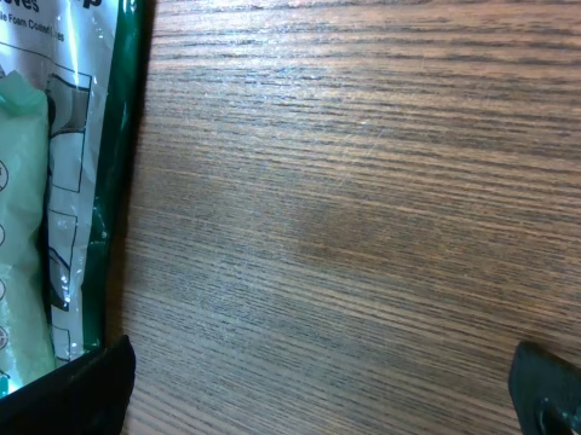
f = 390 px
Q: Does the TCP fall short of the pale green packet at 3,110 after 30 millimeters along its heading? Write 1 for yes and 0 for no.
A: 1
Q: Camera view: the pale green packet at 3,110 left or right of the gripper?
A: I'm going with left.
